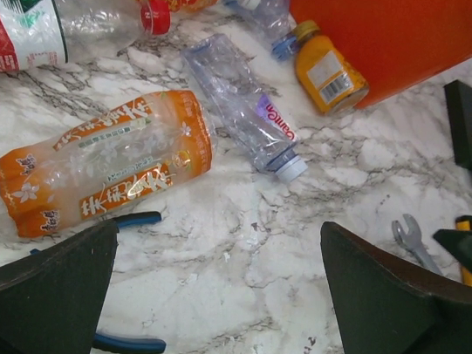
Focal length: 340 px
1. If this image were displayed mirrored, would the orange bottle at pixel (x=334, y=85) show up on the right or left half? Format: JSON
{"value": "left"}
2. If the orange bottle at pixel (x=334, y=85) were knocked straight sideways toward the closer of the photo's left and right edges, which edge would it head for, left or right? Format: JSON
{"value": "right"}
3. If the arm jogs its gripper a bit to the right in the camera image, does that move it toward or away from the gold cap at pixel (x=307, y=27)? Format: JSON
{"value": "toward"}
